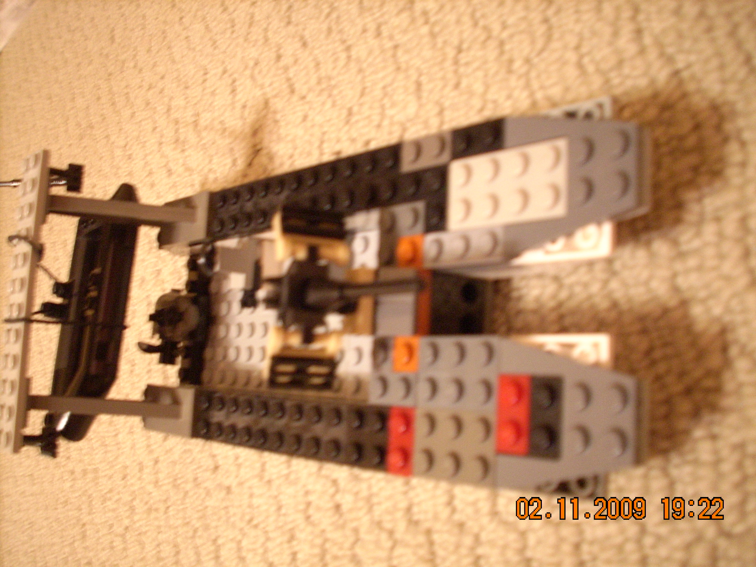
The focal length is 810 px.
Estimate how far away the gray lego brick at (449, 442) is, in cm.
17.9
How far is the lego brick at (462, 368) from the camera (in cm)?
18.1
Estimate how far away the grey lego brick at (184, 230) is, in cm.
27.7
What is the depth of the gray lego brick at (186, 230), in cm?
27.7
